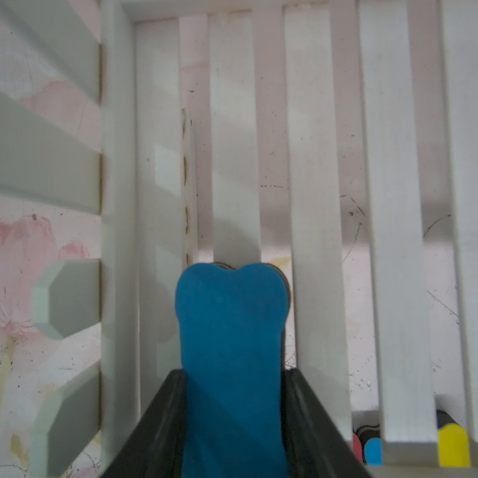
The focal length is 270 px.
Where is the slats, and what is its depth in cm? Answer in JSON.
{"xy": [394, 248], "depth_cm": 10.2}
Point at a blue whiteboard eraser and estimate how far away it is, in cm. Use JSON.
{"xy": [231, 331], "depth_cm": 8.7}
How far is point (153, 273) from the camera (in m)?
0.11
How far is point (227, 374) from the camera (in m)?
0.09
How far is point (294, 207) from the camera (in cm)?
10.6
